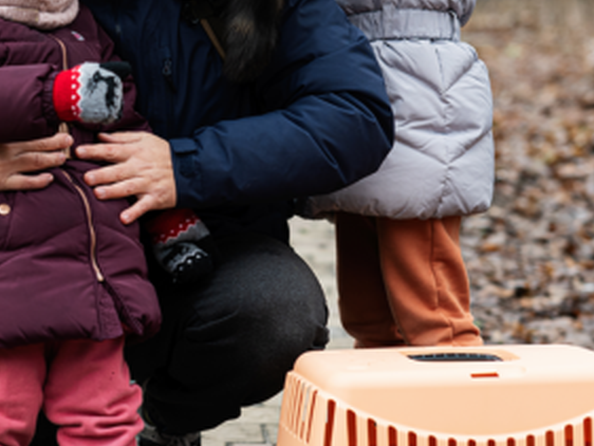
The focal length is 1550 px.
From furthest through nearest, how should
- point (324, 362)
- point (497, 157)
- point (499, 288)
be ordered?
point (497, 157) → point (499, 288) → point (324, 362)

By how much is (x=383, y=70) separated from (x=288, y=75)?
14.1 inches

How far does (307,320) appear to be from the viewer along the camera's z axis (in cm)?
339

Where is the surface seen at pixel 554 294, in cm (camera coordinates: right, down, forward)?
(104, 29, 648)

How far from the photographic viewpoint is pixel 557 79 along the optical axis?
14501 mm

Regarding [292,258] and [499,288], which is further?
[499,288]

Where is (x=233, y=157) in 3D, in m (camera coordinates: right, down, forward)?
(-0.13, -0.13, 3.17)

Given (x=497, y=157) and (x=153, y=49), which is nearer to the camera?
(x=153, y=49)

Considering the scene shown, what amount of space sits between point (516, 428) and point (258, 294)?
0.63 m

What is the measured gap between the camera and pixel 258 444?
4.46 metres

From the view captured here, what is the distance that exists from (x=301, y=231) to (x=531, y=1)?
20.1 m

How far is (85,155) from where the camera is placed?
311 centimetres

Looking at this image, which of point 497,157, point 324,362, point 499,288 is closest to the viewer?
point 324,362

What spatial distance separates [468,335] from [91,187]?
1090mm

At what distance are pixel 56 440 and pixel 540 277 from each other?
12.0 ft

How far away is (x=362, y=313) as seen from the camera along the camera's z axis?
12.8 feet

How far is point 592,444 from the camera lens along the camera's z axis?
3.06 m

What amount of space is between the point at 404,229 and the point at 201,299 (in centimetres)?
56

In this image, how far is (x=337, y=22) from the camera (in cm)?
338

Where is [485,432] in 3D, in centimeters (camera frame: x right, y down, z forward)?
(35, 39, 303)

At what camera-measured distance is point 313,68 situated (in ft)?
10.8

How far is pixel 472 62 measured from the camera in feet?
12.1

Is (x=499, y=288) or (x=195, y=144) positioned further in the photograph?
(x=499, y=288)
